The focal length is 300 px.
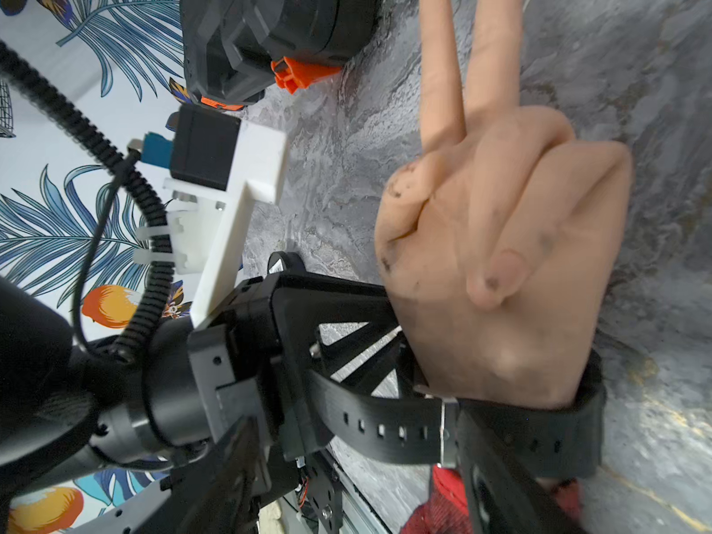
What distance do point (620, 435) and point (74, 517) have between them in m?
0.822

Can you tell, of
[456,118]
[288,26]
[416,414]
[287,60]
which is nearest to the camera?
[416,414]

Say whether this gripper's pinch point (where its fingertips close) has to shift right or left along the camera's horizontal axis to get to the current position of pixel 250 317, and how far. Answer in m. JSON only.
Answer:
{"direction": "left", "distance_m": 0.049}

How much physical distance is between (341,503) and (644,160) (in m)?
0.362

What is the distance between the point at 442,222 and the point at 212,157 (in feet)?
0.352

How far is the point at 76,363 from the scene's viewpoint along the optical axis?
13.7 centimetres

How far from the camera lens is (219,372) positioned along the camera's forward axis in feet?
0.381

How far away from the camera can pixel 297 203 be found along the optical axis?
13.53 inches

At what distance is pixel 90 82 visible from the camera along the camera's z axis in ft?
1.595

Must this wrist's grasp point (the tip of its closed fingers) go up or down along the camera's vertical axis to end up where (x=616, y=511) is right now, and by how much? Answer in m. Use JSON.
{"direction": "down", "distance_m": 0.044}

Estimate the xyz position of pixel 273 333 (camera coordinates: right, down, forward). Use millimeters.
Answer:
(-36, 27, 133)

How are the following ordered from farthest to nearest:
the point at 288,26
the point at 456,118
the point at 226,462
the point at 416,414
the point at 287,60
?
the point at 287,60
the point at 288,26
the point at 456,118
the point at 416,414
the point at 226,462

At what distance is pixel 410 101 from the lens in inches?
7.53

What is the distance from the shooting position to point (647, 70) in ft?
0.334

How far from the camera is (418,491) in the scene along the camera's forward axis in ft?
0.730

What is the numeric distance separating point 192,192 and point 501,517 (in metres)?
0.157

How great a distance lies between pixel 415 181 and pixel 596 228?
5.9 cm

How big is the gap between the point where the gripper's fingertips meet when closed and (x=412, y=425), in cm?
1.7

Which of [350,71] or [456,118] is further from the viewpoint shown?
[350,71]

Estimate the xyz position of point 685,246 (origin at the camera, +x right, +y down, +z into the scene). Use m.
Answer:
(0.111, -0.007, 0.099)

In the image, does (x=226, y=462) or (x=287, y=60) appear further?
(x=287, y=60)

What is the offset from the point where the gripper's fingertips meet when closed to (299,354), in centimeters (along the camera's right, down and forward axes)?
(-2.6, -1.3, 3.5)

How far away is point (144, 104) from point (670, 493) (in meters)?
0.732

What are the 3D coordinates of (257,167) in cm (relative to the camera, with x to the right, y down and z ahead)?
(-4.6, -4.4, 14.0)

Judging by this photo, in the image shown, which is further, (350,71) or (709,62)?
(350,71)

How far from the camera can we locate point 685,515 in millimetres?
106

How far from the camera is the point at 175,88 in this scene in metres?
0.552
